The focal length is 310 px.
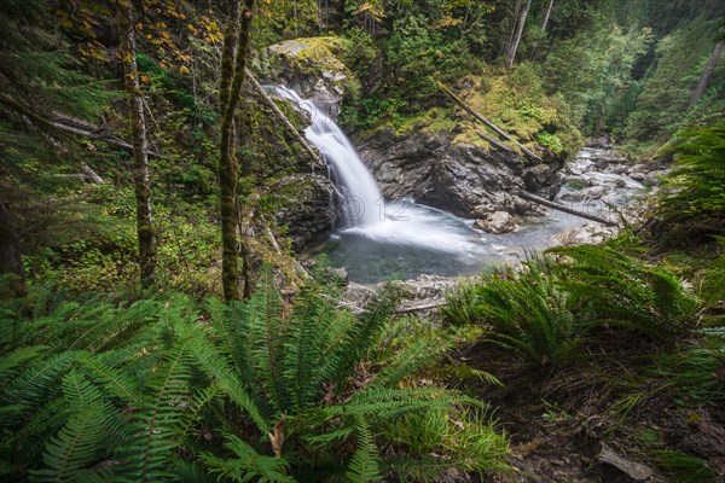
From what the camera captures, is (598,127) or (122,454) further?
(598,127)

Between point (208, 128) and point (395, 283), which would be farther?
point (208, 128)

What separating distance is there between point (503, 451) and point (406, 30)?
1950cm

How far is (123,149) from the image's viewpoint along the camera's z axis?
710cm

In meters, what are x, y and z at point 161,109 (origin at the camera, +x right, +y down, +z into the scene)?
(-4.80, -3.16, 7.48)

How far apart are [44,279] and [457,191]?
45.3 feet

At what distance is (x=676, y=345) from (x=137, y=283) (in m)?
6.01

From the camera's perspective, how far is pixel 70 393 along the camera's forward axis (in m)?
1.13

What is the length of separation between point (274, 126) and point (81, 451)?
8157 mm

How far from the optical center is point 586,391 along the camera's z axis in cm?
193

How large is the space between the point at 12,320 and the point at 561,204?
17.8m

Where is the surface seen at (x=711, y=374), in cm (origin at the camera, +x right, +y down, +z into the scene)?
(172, 66, 155)

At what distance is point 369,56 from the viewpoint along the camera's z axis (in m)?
16.3

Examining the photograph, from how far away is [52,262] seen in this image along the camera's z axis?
528 centimetres

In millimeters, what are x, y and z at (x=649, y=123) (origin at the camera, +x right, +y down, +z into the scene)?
(26381, -10830, 28828)

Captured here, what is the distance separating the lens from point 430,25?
56.5 ft

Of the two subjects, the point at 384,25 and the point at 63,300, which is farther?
the point at 384,25

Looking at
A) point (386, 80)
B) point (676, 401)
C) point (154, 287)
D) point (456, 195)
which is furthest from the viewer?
point (386, 80)

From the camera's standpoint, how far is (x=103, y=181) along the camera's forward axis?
235 inches

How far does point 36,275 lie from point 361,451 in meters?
6.07

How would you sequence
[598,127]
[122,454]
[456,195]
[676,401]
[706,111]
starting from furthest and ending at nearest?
[598,127], [706,111], [456,195], [676,401], [122,454]

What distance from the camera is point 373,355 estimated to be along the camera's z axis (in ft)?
7.55

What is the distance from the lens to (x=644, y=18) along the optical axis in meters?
40.2
